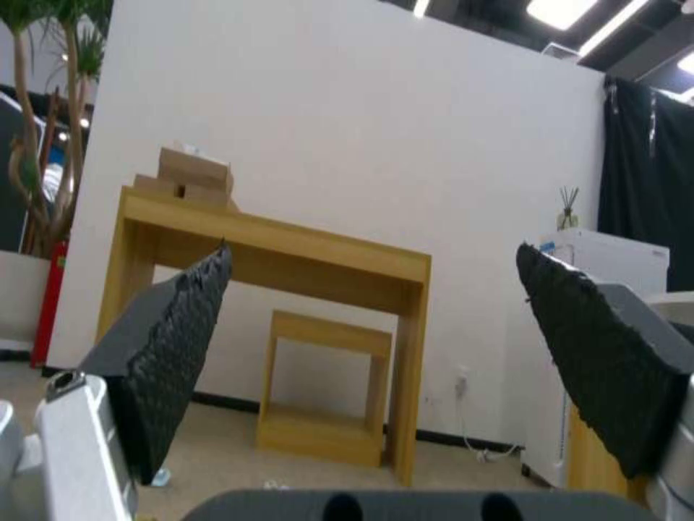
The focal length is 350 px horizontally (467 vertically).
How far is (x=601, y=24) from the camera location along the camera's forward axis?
14.322 feet

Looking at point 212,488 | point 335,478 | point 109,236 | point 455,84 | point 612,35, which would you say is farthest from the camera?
point 612,35

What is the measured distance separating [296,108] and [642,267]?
77.86 inches

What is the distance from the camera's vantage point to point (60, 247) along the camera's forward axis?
202.7cm

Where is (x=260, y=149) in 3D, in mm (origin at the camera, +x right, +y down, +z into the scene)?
(-514, -504, 2104)

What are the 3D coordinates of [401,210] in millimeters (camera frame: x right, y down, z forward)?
(350, -239, 2196)

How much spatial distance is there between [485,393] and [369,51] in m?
1.795

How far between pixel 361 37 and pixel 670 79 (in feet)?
15.291

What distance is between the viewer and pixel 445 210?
2237 millimetres

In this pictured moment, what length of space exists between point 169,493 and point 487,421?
1.820 metres

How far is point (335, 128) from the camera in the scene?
2.175 metres

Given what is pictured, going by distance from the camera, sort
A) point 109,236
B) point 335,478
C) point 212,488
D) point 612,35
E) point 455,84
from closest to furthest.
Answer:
point 212,488 < point 335,478 < point 109,236 < point 455,84 < point 612,35

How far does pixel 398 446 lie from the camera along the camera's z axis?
1.592 meters

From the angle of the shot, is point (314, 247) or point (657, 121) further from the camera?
point (657, 121)

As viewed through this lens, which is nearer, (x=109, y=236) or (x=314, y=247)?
(x=314, y=247)

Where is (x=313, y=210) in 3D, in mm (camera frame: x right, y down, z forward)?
(-197, -230, 2121)

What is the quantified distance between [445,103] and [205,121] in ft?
4.970

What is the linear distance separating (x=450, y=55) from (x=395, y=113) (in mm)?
507

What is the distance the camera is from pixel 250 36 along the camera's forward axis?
84.21 inches

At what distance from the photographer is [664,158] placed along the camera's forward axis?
8.208 feet

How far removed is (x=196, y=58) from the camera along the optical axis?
2.085 m

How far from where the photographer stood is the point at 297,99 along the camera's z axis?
2155 millimetres

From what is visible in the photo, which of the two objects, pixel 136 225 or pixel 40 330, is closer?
pixel 136 225
